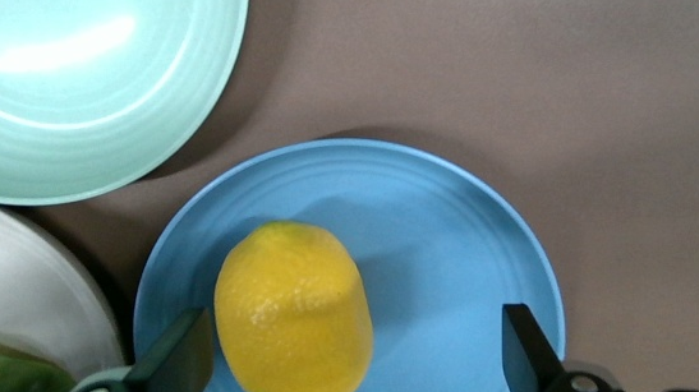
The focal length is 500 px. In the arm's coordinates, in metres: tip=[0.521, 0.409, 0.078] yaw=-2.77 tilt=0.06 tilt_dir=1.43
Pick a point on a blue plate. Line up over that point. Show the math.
Blue plate: pixel (442, 250)
Going straight down, the gripper lands at: (369, 235)
Error right in the picture ≈ 0.034 m
Error up in the picture ≈ -0.007 m
Picture right, in the arm's axes = (cos(yaw), sin(yaw)) = (cos(-2.77), sin(-2.77)) = (-0.932, -0.363)
Picture up, in the arm's axes = (-sin(yaw), cos(yaw)) = (0.363, -0.932)
Move = error right × picture right + error up × picture up = 0.034 × (-0.932, -0.363) + (-0.007) × (0.363, -0.932) = (-0.034, -0.006) m
New position = tip + move = (0.521, 0.409) + (-0.034, -0.006) = (0.487, 0.403) m
Length of the move = √((-0.034)² + (-0.006)²) = 0.035 m
Lined up before the move (within 0.02 m)? 0.035 ≥ 0.02, so no
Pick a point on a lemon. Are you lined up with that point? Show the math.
Lemon: pixel (294, 328)
Going straight down, the gripper lands at: (369, 235)
Error right in the picture ≈ -0.025 m
Error up in the picture ≈ -0.015 m
Picture right, in the arm's axes = (cos(yaw), sin(yaw)) = (cos(-2.77), sin(-2.77)) = (-0.932, -0.363)
Picture up, in the arm's axes = (-sin(yaw), cos(yaw)) = (0.363, -0.932)
Move = error right × picture right + error up × picture up = -0.025 × (-0.932, -0.363) + (-0.015) × (0.363, -0.932) = (0.018, 0.023) m
New position = tip + move = (0.521, 0.409) + (0.018, 0.023) = (0.539, 0.432) m
Length of the move = √(0.018² + 0.023²) = 0.029 m
Lined up (within 0.02 m)? 0.029 ≥ 0.02, so no
